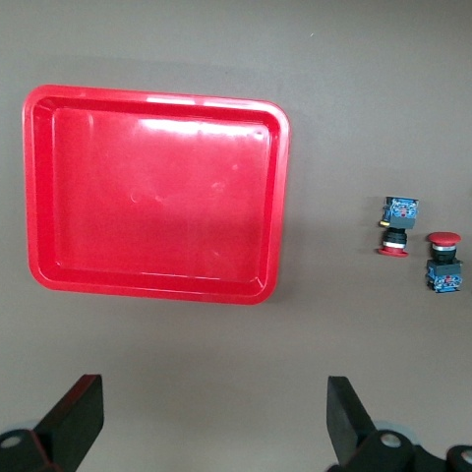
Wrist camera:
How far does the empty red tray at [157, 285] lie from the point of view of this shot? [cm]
52.6 cm
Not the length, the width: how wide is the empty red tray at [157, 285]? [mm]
327 mm
